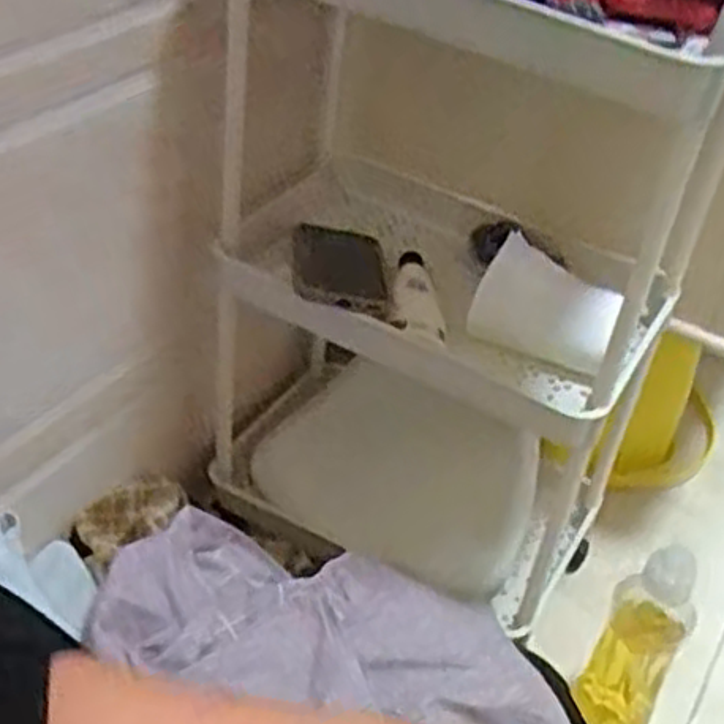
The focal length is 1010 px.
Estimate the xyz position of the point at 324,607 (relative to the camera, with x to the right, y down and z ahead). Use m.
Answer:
(-0.031, 0.203, 0.832)

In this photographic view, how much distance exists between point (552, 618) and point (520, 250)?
1.410ft

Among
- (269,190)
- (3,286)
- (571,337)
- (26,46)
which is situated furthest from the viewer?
(269,190)

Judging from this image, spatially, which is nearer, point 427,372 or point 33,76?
point 33,76

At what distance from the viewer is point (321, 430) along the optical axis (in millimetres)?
1055

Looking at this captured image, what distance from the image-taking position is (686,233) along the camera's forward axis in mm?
825

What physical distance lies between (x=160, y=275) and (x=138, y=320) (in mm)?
43

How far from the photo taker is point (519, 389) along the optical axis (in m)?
0.817

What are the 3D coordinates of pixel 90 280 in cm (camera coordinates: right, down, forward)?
(-21.9, -6.6, 81.5)

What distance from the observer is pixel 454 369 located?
841 millimetres

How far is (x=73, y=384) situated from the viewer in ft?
2.802

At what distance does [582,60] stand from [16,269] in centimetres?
42.9

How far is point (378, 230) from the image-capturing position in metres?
1.025

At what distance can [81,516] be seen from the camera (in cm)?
91.6

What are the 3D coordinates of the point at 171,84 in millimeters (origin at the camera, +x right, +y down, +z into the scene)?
(-146, -213, 774)

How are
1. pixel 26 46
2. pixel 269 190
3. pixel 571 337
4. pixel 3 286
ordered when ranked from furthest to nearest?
1. pixel 269 190
2. pixel 571 337
3. pixel 3 286
4. pixel 26 46

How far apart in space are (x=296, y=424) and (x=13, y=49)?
0.529 meters

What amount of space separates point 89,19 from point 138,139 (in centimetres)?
12.0

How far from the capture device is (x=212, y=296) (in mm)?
941

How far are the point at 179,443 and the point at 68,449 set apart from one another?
130mm

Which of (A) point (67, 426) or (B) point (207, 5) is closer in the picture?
(B) point (207, 5)

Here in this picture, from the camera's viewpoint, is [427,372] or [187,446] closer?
[427,372]

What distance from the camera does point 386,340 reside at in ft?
2.727
